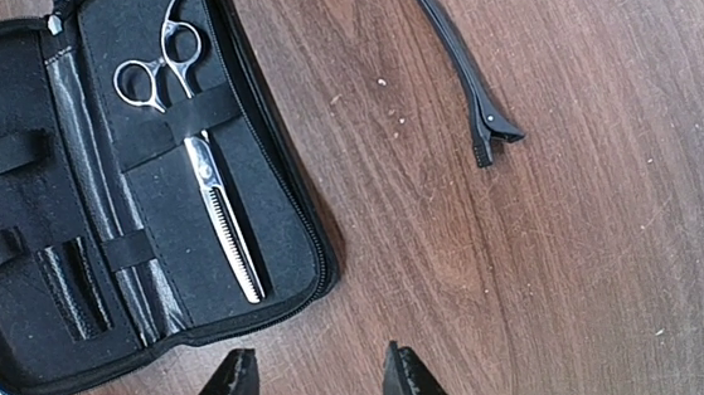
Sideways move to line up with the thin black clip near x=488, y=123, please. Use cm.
8cm right.

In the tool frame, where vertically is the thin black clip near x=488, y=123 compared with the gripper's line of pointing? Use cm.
2cm up.

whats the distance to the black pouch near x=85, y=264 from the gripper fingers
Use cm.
17cm.

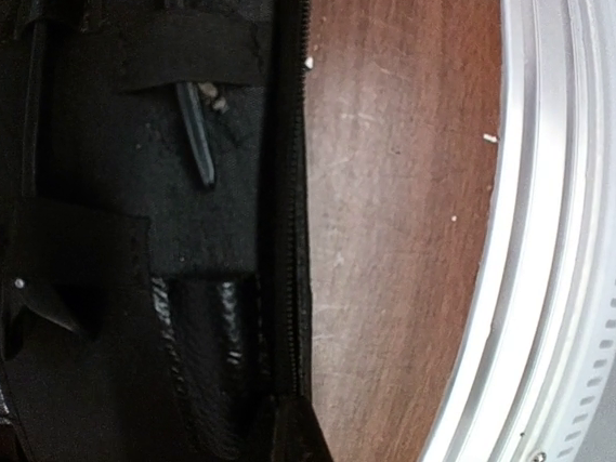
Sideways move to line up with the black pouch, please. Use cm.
4cm left.

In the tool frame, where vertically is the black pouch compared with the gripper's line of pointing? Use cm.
4cm up.

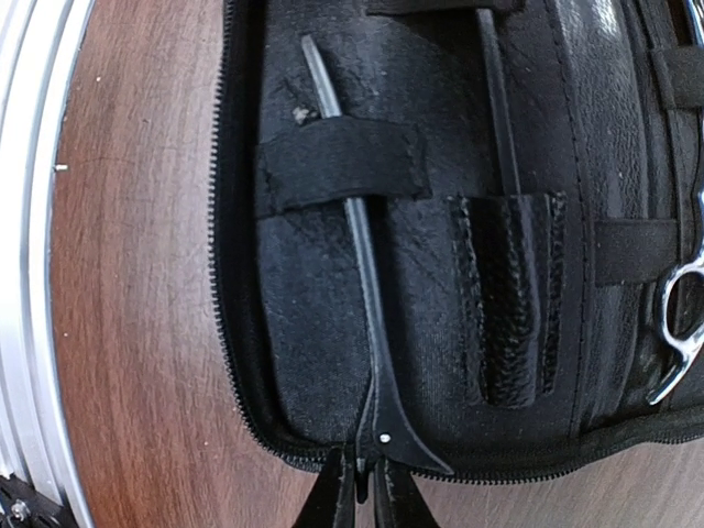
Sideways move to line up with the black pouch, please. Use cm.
2cm right.

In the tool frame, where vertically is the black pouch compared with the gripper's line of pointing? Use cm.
5cm up.

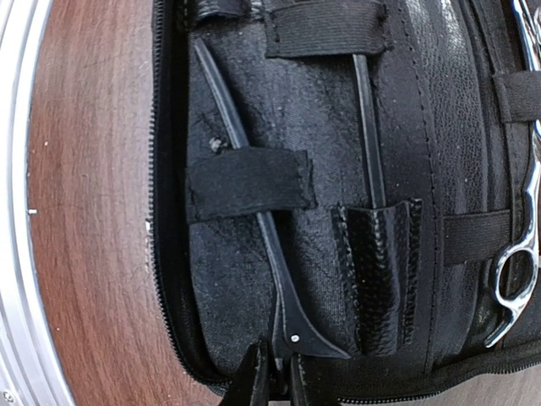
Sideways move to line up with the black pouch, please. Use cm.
3cm right.

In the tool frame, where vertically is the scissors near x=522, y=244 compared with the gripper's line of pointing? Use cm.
4cm up.

